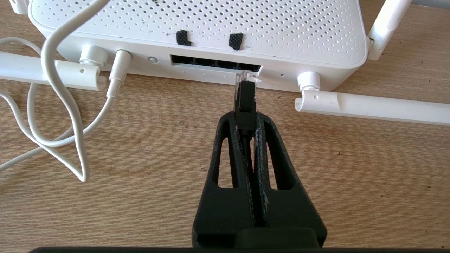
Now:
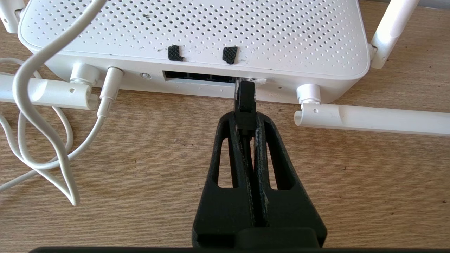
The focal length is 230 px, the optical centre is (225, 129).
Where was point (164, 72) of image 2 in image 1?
[171, 56]
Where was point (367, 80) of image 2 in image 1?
[363, 72]
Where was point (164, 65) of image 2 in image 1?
[172, 49]
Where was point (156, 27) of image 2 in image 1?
[164, 12]
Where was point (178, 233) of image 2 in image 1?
[180, 210]
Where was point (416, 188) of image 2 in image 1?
[404, 174]
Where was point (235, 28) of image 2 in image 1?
[241, 16]
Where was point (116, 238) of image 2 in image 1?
[121, 213]
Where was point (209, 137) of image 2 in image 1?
[211, 120]
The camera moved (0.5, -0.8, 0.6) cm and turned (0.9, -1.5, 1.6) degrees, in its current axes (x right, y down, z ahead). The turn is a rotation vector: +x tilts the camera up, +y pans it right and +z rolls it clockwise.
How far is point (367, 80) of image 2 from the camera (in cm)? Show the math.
In image 1: (363, 72)
Lens distortion: small
With the camera's turn undone = (363, 72) rotated by (-0.9, 1.5, -1.6) degrees = (369, 71)
Shift in y = 71 - 80 = -9 px, too small to triangulate
Estimated depth ≈ 16.8 cm
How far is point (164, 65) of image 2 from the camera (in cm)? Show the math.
In image 1: (172, 49)
Lens distortion: small
With the camera's turn undone = (172, 49) rotated by (-0.9, 1.5, -1.6) degrees = (176, 55)
Shift in x = 176 - 164 = 12 px
Pixels from centre = 176 - 225 = -49 px
Depth = (focal length · move right - pixels from centre · move ahead) / shift = (230 · 0.5 - (-49) · 0.6) / 12 = (115 - (-29.4)) / 12 = 144.4 / 12 = 12.0 cm
